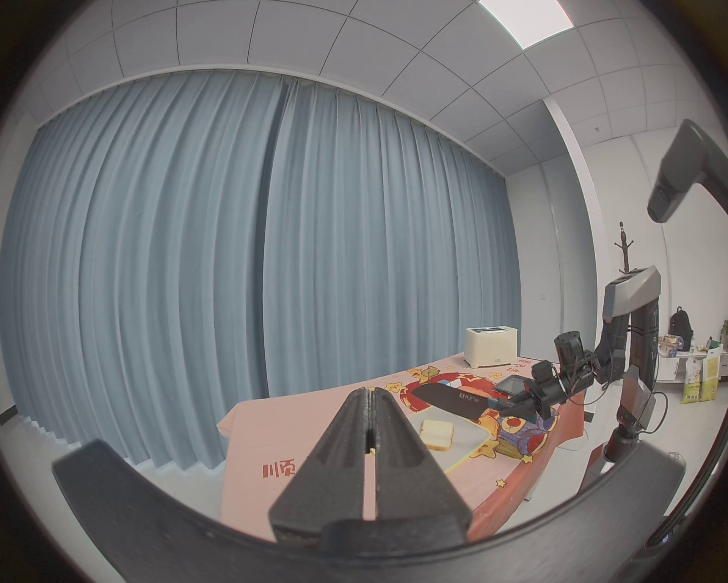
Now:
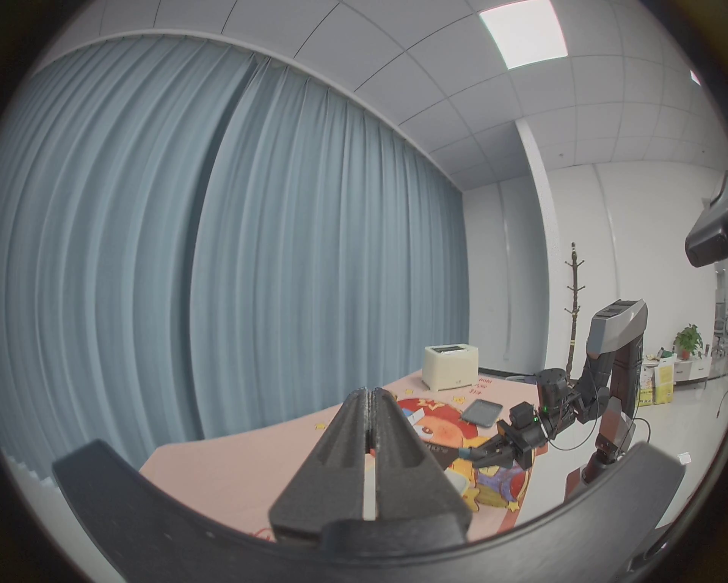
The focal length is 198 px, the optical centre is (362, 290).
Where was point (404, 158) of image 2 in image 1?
[440, 151]
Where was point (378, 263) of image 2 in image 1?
[423, 255]
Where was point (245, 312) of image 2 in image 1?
[307, 302]
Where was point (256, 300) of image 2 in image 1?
[316, 292]
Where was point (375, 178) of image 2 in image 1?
[414, 175]
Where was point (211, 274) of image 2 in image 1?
[278, 271]
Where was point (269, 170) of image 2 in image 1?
[317, 180]
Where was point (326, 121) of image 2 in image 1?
[361, 128]
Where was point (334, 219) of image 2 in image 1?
[380, 217]
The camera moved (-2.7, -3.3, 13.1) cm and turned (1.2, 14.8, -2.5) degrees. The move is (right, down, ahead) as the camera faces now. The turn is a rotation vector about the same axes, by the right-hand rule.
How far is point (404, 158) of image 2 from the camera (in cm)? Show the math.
Match in image 1: (440, 151)
Lens distortion: too large to triangulate
Depth ≈ 178.9 cm
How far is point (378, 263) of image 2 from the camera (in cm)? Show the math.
Match in image 1: (423, 255)
Lens distortion: small
Without the rotation = (423, 255) rotated by (-1.2, -14.8, 2.5) degrees = (371, 262)
Parallax in x = 371 − 378 = -7 px, too small to triangulate
Depth ≈ 147.5 cm
